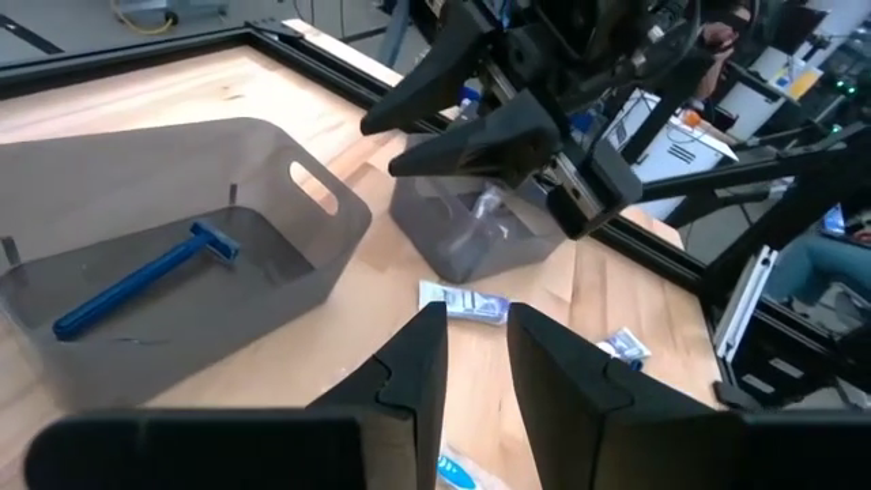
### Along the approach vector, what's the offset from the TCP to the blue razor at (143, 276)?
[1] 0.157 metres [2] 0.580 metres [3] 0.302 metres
[1]

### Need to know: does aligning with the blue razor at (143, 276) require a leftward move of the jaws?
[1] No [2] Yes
[2]

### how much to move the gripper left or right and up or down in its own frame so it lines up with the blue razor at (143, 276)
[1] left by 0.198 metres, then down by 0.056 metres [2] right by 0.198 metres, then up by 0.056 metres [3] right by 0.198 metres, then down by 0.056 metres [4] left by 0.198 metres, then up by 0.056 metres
[1]

